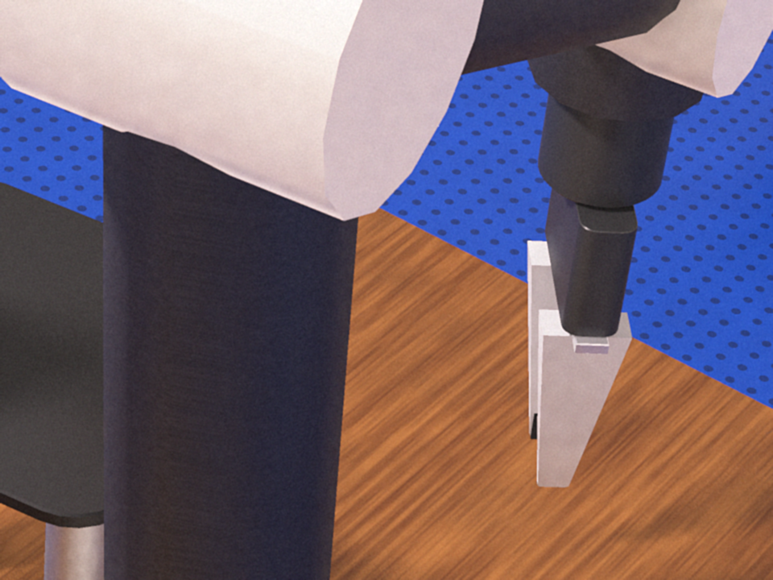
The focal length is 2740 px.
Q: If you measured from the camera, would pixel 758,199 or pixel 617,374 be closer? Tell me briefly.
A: Measured from the camera, the closer of pixel 758,199 and pixel 617,374 is pixel 617,374.
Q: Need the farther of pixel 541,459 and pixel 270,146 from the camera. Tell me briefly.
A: Ranking pixel 541,459 and pixel 270,146 by depth, the farther comes out as pixel 541,459.
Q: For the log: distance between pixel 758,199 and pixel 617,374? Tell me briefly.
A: The direct distance between pixel 758,199 and pixel 617,374 works out to 5.2 ft.
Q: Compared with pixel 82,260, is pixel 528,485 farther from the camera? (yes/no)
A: yes
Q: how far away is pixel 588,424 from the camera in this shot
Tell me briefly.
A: Pixel 588,424 lies at roughly 4.4 ft from the camera.
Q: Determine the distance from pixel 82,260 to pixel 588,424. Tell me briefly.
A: The estimated distance from pixel 588,424 to pixel 82,260 is 0.9 ft.
